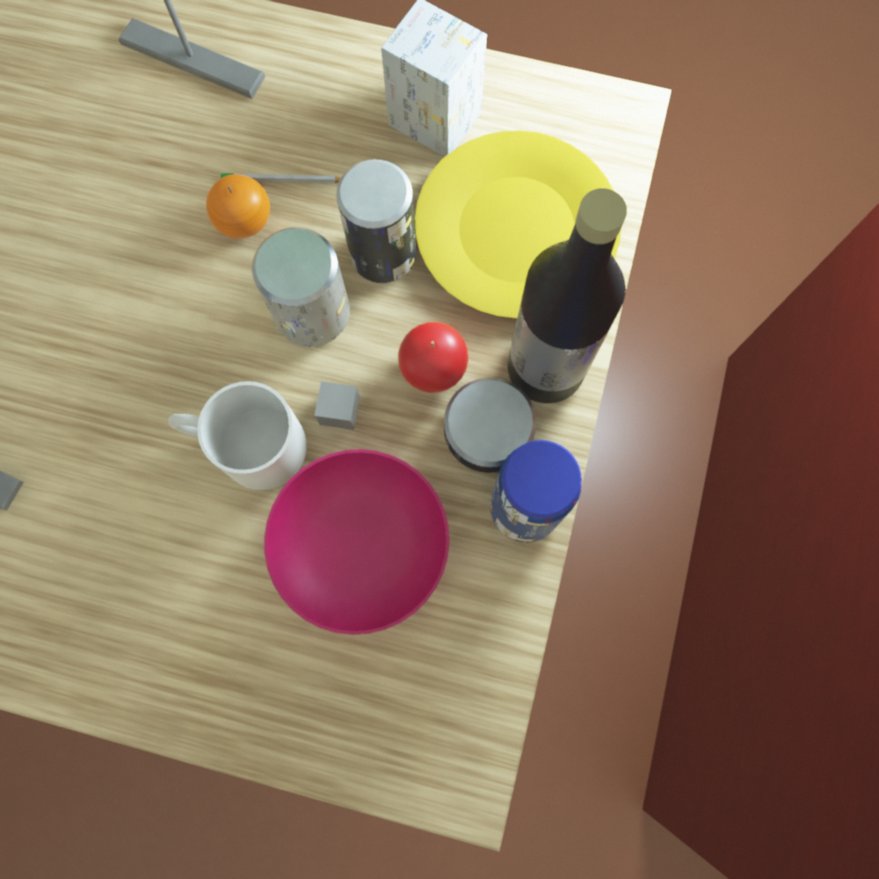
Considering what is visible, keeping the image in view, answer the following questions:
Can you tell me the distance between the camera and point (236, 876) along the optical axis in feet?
4.367

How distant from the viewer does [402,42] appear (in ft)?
2.537

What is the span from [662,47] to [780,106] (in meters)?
0.260

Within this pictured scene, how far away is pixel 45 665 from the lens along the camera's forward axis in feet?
2.480

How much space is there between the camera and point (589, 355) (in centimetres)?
69.6

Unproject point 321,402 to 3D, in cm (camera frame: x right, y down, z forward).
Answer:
(-10.9, -3.4, 77.9)

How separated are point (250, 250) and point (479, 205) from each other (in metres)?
0.236

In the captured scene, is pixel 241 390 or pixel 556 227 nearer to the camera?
pixel 241 390

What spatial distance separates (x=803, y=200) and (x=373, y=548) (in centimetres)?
125.3

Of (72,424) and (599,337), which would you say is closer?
(599,337)

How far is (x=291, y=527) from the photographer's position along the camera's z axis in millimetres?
767

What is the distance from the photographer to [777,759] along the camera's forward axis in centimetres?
89.4

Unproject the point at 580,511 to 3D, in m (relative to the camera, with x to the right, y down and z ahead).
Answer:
(0.245, 0.124, 1.469)

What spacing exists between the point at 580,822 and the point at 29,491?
996 mm

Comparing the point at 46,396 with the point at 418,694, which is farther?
the point at 46,396

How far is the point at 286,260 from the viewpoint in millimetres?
730

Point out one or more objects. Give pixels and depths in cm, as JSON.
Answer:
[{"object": "can", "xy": [301, 286], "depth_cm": 72.4}, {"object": "mug", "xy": [248, 434], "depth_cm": 80.2}]

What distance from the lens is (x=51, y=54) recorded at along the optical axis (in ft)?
2.984
